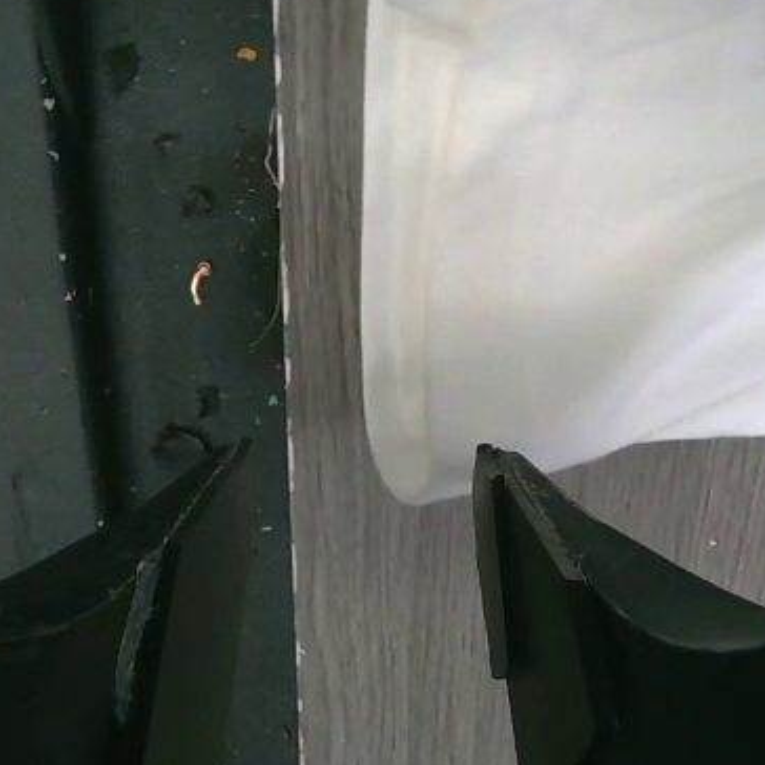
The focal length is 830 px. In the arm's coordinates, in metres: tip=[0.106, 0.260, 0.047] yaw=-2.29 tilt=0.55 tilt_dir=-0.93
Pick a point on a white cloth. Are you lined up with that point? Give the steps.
White cloth: pixel (709, 125)
Where the gripper would land: (350, 399)
Error right in the image ≈ 0.071 m
Error up in the image ≈ 0.058 m
Image right, in the arm's axes = (cos(yaw), sin(yaw)) = (cos(-2.29), sin(-2.29)) = (-0.659, -0.752)
Image up, in the arm's axes = (-sin(yaw), cos(yaw)) = (0.752, -0.659)
Move = error right × image right + error up × image up = 0.071 × (-0.659, -0.752) + 0.058 × (0.752, -0.659) = (-0.003, -0.092) m
New position = tip + move = (0.106, 0.260) + (-0.003, -0.092) = (0.103, 0.168) m
Distance to move = √((-0.003)² + (-0.092)²) = 0.092 m
Lined up (within 0.02 m)? 0.092 ≥ 0.02, so no
